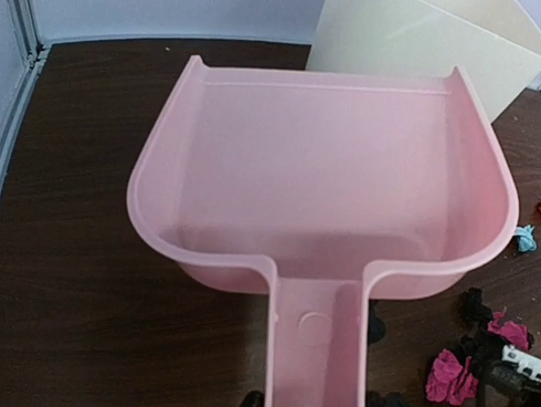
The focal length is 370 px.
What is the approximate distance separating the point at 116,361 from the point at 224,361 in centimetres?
10.2

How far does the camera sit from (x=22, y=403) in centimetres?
26.1

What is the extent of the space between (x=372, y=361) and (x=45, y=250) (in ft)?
1.18

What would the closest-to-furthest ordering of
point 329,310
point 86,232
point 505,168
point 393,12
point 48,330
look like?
point 329,310 < point 505,168 < point 393,12 < point 48,330 < point 86,232

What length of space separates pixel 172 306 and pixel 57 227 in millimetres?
157

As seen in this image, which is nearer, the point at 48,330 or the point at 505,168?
the point at 505,168

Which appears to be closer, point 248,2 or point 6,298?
point 6,298

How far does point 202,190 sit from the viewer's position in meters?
0.16

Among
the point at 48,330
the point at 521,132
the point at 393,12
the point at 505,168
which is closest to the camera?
the point at 505,168

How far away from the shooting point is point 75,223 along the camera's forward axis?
1.203 ft

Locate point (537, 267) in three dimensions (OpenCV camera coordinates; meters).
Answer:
(0.396, 0.093, 0.448)

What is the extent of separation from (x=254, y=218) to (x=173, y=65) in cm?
45.0

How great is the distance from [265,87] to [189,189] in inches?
2.56

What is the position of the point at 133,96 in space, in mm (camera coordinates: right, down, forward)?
(-191, -146, 477)

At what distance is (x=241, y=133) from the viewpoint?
0.557ft

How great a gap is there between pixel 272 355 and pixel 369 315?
1.010 ft

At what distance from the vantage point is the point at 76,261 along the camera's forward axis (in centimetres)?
34.6

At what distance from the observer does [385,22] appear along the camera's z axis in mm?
240

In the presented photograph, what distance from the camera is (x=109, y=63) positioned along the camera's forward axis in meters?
0.51

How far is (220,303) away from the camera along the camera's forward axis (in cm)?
35.2

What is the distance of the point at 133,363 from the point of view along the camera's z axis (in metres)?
0.31

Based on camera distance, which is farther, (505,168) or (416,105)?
(416,105)

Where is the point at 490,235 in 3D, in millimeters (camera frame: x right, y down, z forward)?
(72, 10, 107)
